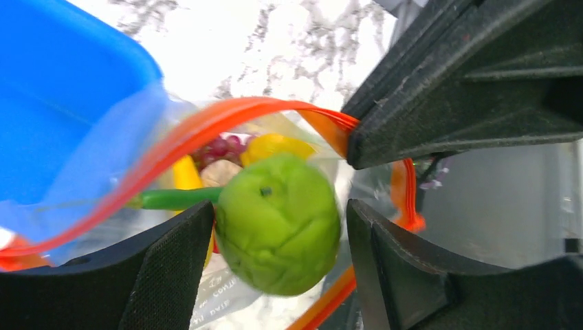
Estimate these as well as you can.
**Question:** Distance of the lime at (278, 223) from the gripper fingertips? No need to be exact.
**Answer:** 3 cm.

